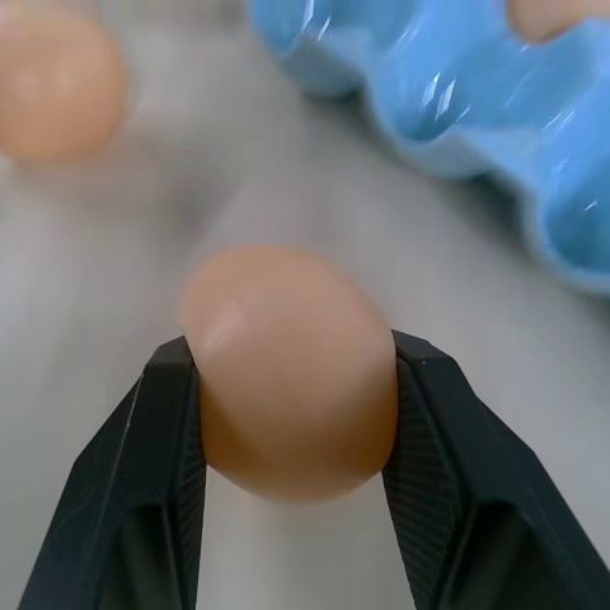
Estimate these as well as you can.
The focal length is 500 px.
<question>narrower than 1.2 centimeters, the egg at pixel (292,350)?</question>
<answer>no</answer>
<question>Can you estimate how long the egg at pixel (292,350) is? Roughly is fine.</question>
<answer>The longest side of the egg at pixel (292,350) is approximately 4 centimeters.</answer>
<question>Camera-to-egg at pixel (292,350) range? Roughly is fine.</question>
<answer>The photo places the egg at pixel (292,350) at a depth of 7 centimeters.</answer>
